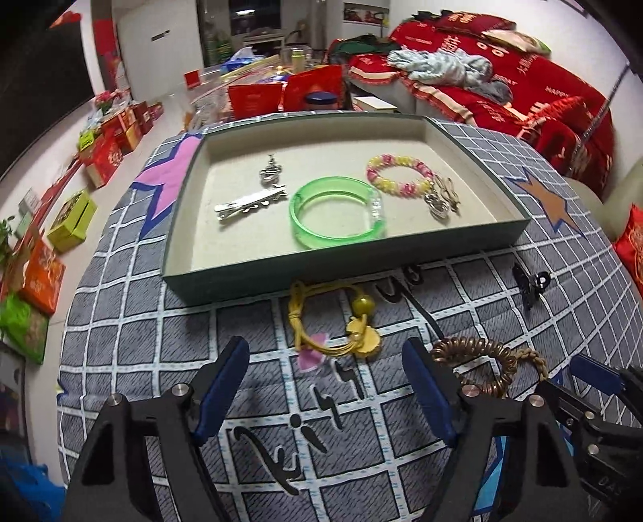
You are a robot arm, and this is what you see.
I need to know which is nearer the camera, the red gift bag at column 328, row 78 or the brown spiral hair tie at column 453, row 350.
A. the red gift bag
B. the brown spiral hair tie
B
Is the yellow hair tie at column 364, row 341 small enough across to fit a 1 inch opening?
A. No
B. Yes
A
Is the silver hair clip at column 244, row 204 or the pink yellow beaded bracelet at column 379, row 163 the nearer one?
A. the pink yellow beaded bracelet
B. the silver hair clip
B
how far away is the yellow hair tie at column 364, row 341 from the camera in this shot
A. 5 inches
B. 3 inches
A
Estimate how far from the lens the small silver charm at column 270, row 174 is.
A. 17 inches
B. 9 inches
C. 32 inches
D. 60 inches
B
